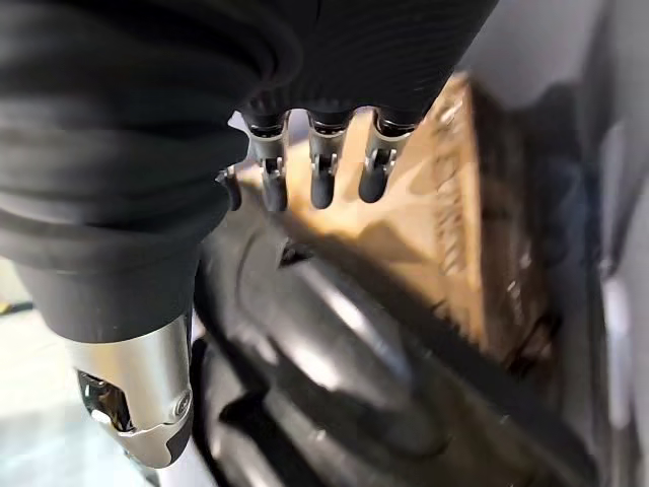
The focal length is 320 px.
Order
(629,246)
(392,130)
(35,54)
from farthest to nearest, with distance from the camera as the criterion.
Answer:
(629,246)
(392,130)
(35,54)

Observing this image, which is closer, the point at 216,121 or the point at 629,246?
the point at 216,121

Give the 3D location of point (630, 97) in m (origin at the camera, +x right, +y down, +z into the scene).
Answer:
(0.191, -0.096, 0.186)

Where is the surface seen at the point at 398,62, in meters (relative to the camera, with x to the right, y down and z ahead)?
(0.020, -0.044, 0.071)

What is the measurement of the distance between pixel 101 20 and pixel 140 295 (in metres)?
0.045

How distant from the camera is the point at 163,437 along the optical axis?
0.087 m

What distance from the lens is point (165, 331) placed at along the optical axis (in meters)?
0.073

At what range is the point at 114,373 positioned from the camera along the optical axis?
0.240 feet

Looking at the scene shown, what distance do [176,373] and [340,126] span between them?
0.357 feet

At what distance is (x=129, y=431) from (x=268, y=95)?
93mm

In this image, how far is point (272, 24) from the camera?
0.051m

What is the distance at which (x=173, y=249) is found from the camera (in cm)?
6.1

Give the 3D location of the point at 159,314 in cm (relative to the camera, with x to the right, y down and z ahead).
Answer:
(-3.2, 1.2, 6.9)

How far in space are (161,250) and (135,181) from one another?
0.049 feet

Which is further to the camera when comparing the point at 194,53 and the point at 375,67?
the point at 375,67

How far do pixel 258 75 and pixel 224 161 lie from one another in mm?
17

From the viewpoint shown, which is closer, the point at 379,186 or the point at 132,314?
the point at 132,314

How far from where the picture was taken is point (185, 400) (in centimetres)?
8.7

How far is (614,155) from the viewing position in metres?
0.202

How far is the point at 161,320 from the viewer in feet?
0.231

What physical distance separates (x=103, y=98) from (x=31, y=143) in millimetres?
12

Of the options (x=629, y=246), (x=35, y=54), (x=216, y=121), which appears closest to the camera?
(x=35, y=54)

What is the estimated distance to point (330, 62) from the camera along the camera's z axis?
0.068 metres
